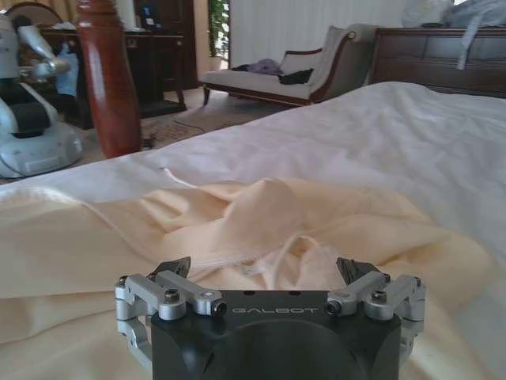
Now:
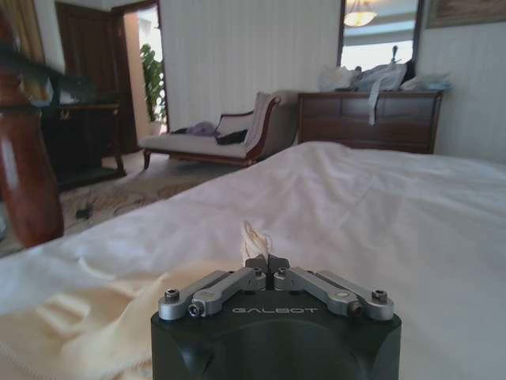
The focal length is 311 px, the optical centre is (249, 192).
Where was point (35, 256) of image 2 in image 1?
[124, 162]
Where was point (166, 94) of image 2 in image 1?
[230, 27]
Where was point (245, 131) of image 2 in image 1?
[311, 70]
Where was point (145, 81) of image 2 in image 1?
[208, 12]
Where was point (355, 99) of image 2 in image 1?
[445, 37]
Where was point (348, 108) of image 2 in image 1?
[433, 49]
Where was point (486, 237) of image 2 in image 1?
out of view
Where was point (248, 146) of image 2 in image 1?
[313, 87]
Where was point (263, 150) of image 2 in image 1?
[327, 92]
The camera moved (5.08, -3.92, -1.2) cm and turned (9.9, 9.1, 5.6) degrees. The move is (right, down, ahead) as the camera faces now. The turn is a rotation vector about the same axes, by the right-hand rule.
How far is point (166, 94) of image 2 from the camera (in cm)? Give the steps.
Match in image 1: (230, 27)
Lens distortion: small
Corrected for the turn = (230, 27) rotated by (-9.9, -9.1, -5.6) degrees = (170, 92)
Disparity in x = 170 − 166 = 4 px, too small to triangulate
Depth by eye ≈ 433.8 cm
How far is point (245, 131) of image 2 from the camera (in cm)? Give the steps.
Match in image 1: (311, 70)
Lens distortion: small
Corrected for the turn = (311, 70) rotated by (-9.9, -9.1, -5.6) degrees = (250, 127)
Disparity in x = 250 − 245 = 5 px, too small to triangulate
Depth by eye ≈ 327.4 cm
